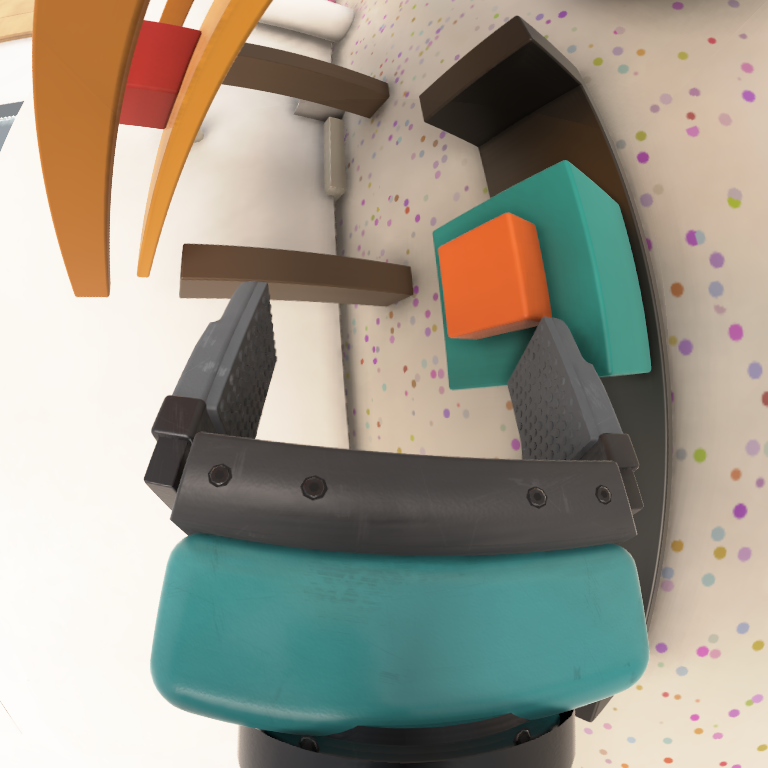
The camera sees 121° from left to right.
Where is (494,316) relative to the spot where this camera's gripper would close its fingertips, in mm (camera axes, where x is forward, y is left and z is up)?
(5, -36, 9)

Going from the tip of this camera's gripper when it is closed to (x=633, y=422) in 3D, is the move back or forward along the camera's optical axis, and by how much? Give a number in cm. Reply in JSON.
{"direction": "forward", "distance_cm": 3.0}

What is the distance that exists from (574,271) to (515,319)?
0.032 m

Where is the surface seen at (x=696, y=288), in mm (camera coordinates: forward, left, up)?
(135, -163, 50)

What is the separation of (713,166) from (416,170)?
0.903 feet

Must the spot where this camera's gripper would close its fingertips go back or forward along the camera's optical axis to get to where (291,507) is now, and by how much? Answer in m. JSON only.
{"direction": "back", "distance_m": 0.071}

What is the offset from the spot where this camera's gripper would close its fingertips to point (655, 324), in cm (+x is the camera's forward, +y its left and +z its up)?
(1.7, -13.0, 1.3)

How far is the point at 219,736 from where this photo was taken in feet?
0.966

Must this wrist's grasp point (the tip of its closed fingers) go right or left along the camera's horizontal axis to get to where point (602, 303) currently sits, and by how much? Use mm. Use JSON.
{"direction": "right", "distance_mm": 73}

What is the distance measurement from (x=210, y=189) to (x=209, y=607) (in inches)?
18.19

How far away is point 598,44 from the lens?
0.140 metres

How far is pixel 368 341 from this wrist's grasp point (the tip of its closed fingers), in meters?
0.290

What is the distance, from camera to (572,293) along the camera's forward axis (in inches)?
4.87

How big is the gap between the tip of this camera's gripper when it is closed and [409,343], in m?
0.223

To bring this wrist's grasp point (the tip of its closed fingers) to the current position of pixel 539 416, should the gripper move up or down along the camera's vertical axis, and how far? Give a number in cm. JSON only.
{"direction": "down", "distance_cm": 2.8}

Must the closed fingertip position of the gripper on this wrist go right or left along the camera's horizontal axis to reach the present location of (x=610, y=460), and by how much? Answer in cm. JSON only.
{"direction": "right", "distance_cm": 5.2}

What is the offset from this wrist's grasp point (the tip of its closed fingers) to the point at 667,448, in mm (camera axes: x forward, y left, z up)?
(13, -137, -50)

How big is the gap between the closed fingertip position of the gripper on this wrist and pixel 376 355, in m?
0.274

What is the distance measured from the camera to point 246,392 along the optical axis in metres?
0.102

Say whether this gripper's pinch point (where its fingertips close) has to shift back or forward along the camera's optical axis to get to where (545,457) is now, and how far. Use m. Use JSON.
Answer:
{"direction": "back", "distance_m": 0.021}
